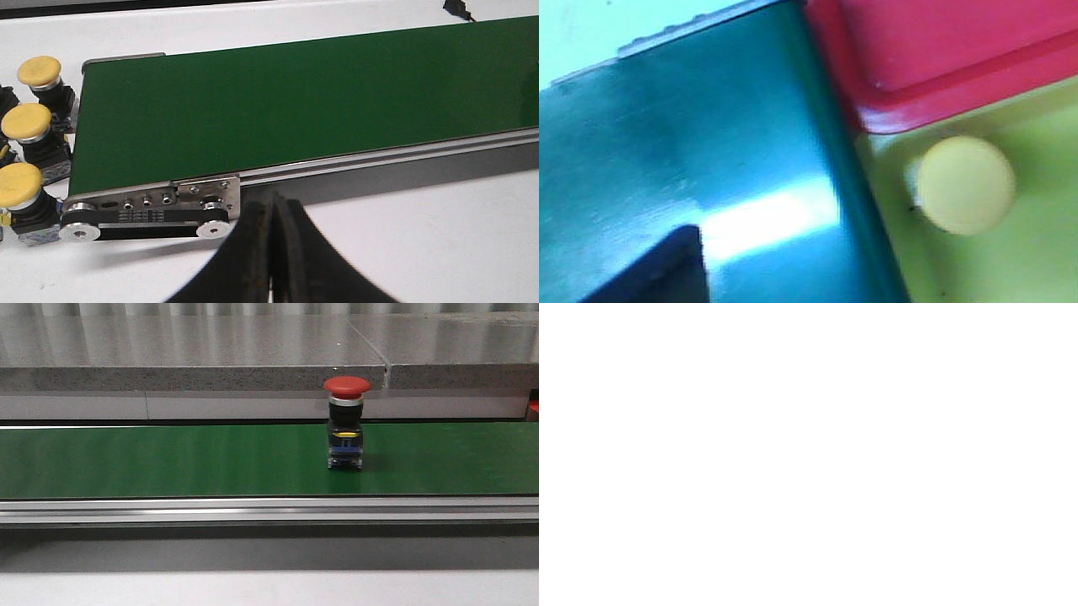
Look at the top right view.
Query: I'd like to know the width of the yellow button at pixel <961, 185>.
Result: approx. 3.9 centimeters
Query: What's the camera depth reading for the yellow button at pixel <961, 185>?
Result: approx. 24.2 centimeters
